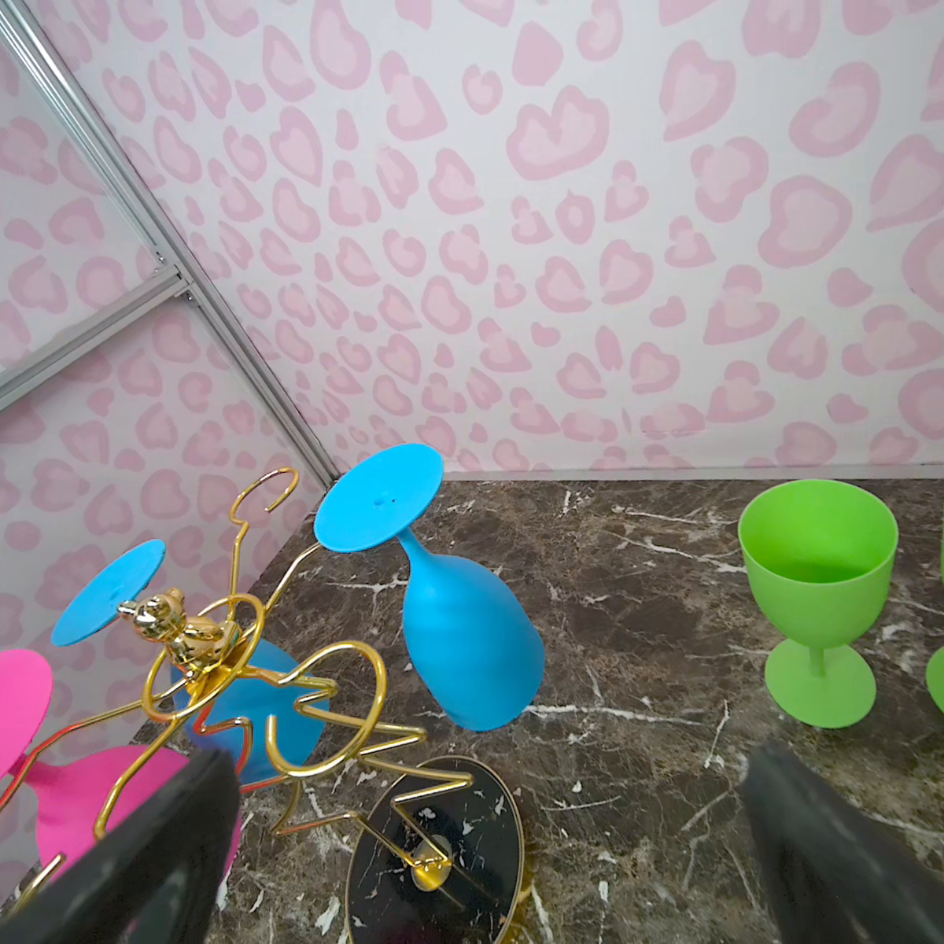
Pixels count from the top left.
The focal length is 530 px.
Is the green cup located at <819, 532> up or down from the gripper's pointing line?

down

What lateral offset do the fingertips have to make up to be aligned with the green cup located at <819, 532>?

0.233m right

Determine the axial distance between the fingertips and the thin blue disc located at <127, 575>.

0.208m

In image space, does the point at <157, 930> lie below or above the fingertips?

below

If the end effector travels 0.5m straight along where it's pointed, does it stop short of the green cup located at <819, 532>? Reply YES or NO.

NO

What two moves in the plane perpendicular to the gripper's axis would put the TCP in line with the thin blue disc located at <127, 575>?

0.221m left; 0.113m down

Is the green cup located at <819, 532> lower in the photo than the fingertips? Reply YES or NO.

NO

